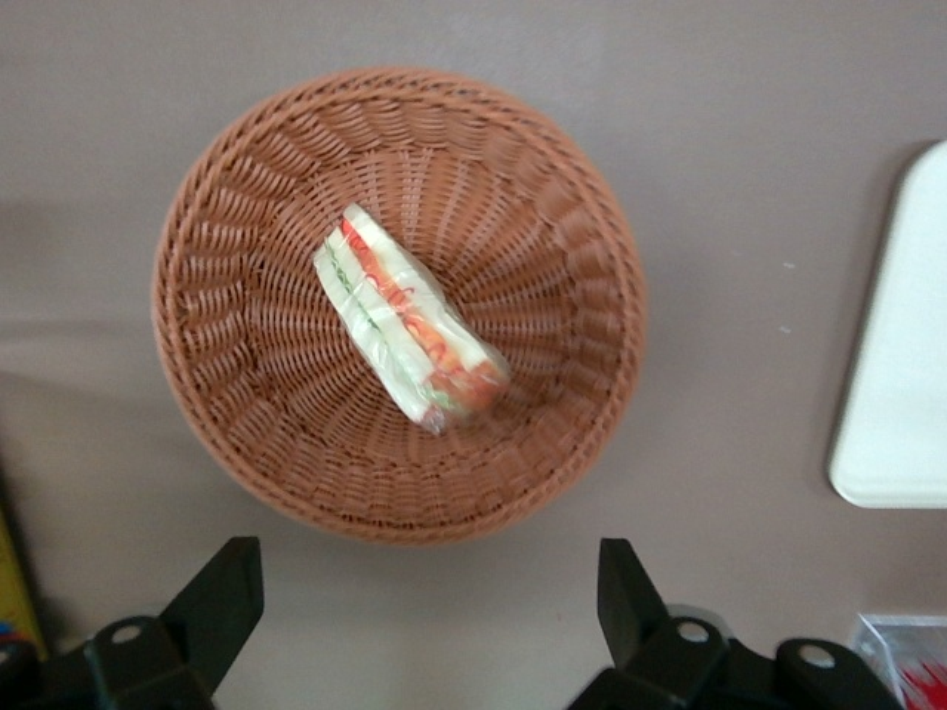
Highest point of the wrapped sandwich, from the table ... 133 mm.
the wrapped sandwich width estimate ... 53 mm.
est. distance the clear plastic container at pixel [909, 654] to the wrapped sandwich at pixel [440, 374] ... 482 mm.
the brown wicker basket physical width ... 286 mm.
